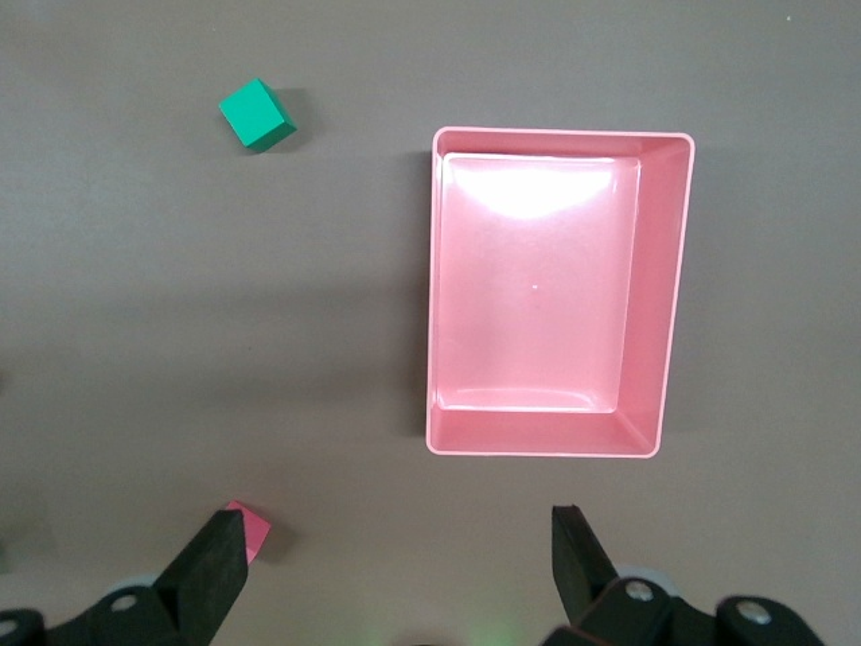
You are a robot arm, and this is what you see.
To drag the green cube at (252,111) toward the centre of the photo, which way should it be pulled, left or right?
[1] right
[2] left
1

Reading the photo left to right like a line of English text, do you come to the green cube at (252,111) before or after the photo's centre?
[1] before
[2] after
1

